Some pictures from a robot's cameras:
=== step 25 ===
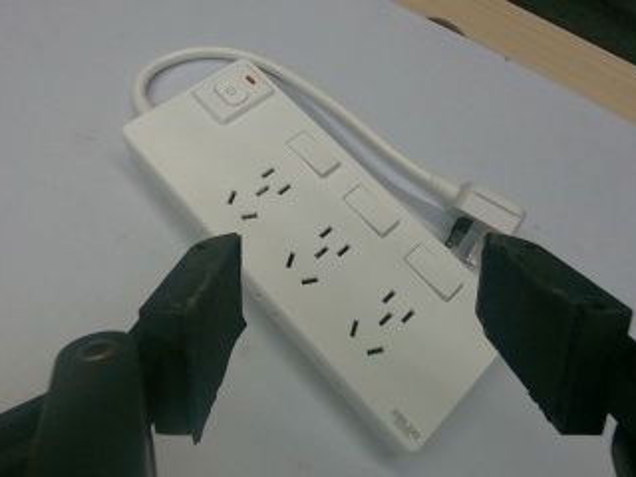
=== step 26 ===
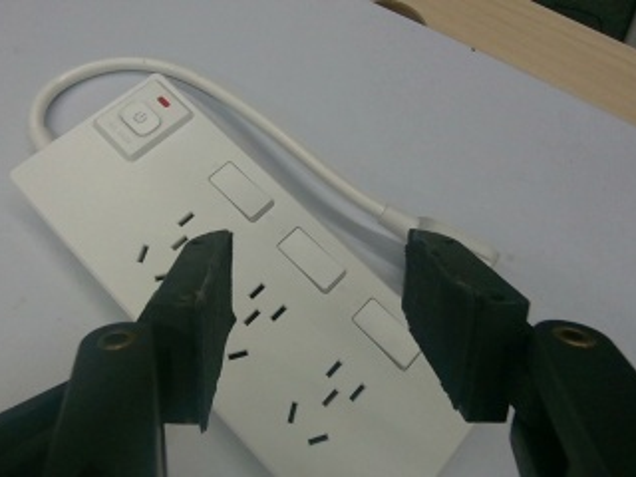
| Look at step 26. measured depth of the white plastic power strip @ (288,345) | 0.17 m |
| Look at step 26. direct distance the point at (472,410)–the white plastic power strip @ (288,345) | 0.10 m |
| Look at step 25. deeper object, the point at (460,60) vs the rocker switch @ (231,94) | The point at (460,60) |
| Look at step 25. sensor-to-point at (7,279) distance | 0.21 m |
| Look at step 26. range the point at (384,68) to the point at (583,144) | 0.12 m |
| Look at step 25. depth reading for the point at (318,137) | 0.24 m |
